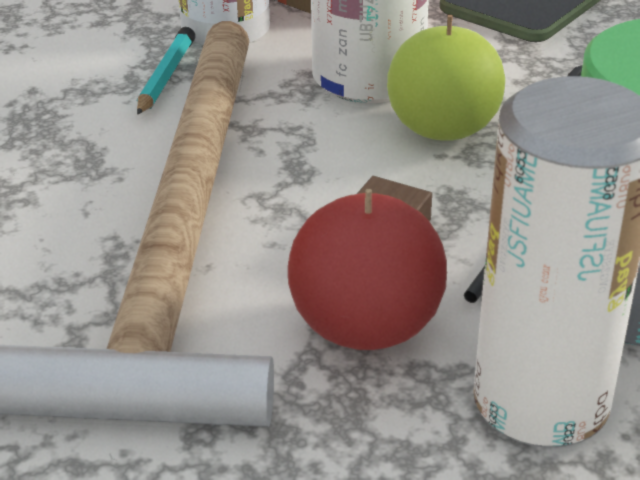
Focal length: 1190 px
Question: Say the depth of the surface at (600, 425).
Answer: 17.7 inches

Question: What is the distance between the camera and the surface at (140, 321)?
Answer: 18.6 inches

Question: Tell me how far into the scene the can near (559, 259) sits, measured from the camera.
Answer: 15.4 inches

